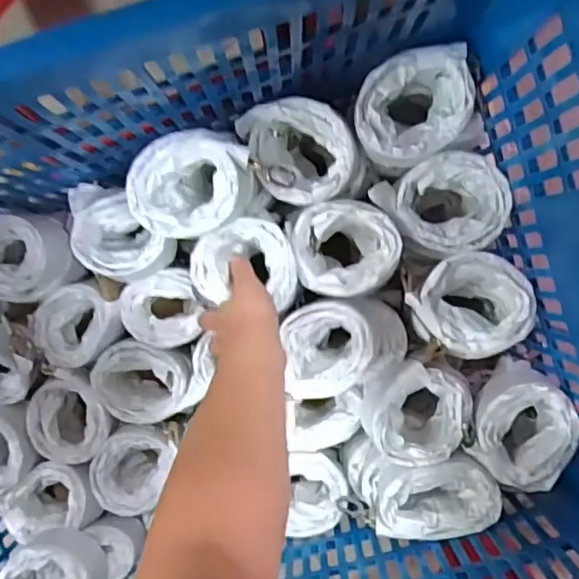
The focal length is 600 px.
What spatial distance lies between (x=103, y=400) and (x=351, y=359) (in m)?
0.286

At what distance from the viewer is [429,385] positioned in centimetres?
56.0

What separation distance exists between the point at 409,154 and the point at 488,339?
0.589 ft

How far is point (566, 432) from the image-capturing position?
1.784 ft

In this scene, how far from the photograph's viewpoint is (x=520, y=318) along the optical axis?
1.748 ft

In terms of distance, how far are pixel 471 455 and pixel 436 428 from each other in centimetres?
4.0

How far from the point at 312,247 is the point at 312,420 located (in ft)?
0.752

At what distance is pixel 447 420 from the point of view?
568 mm

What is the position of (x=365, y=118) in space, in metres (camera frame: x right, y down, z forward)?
(0.065, -0.146, 0.509)

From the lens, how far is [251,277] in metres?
0.574

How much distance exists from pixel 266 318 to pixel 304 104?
19.3 centimetres

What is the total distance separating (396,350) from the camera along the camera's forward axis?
60.5 centimetres

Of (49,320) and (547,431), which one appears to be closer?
(547,431)

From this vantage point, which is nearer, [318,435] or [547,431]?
[547,431]

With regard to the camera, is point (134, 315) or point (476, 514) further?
point (134, 315)

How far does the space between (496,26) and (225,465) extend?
39.7 centimetres

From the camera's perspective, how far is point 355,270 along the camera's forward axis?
0.554 metres

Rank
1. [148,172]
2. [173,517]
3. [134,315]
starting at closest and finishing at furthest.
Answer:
[173,517] < [148,172] < [134,315]

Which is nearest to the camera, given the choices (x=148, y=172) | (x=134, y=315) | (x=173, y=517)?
(x=173, y=517)

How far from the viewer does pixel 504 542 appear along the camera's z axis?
53.9 centimetres

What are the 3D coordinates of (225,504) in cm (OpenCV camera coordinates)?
(-3.7, 12.2, 33.9)

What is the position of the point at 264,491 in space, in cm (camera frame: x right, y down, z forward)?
(-1.5, 12.2, 36.0)

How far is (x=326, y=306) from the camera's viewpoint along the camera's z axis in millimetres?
554
